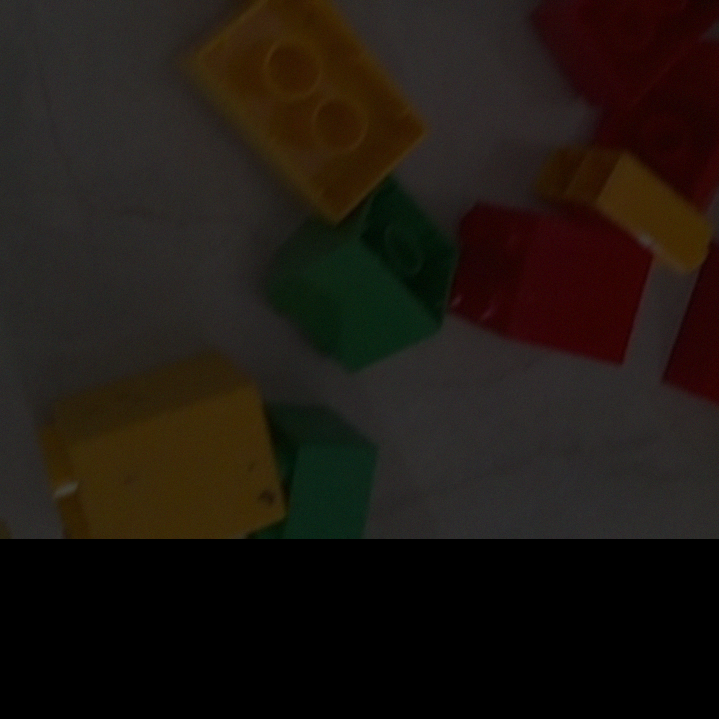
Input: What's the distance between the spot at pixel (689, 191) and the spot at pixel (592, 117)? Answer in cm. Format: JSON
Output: {"answer_cm": 3.6}
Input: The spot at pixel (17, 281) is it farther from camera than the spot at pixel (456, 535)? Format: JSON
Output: {"answer": false}
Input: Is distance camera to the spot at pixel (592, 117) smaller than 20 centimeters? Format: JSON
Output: {"answer": false}
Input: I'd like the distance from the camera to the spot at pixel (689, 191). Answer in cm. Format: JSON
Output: {"answer_cm": 24.1}
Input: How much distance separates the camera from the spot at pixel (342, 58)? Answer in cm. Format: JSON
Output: {"answer_cm": 20.6}
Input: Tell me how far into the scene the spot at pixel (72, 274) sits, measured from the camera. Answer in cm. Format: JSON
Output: {"answer_cm": 21.3}
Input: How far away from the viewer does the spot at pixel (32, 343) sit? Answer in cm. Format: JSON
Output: {"answer_cm": 21.2}
